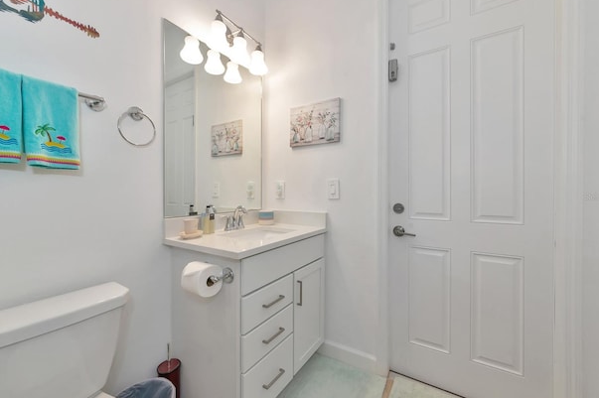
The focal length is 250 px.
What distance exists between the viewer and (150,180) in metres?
1.21

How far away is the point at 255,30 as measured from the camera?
1.81 m

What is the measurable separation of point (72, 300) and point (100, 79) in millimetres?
884

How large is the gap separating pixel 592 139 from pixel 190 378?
209cm

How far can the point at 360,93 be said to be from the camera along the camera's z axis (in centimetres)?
149

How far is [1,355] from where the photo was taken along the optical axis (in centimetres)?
69

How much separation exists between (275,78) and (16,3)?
1275mm

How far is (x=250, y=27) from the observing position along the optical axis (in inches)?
69.4

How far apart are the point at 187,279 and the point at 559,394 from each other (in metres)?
1.71

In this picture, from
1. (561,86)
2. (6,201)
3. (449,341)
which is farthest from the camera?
(449,341)

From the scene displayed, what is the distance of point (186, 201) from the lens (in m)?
1.37

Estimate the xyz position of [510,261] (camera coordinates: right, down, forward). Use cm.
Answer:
(103, 30, 119)

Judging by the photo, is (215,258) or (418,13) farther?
(418,13)

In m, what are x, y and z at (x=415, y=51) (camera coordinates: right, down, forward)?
(0.67, -0.85, 1.39)

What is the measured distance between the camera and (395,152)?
1457mm

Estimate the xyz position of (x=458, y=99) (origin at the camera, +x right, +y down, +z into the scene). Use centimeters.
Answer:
(84, -52, 128)

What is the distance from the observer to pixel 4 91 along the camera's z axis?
0.80 meters

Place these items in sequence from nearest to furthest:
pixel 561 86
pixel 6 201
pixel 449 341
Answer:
pixel 6 201
pixel 561 86
pixel 449 341

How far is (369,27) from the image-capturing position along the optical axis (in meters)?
1.46

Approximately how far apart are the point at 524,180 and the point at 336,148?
964 mm

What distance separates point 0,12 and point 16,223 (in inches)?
28.0

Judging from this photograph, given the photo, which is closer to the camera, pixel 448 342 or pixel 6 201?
pixel 6 201
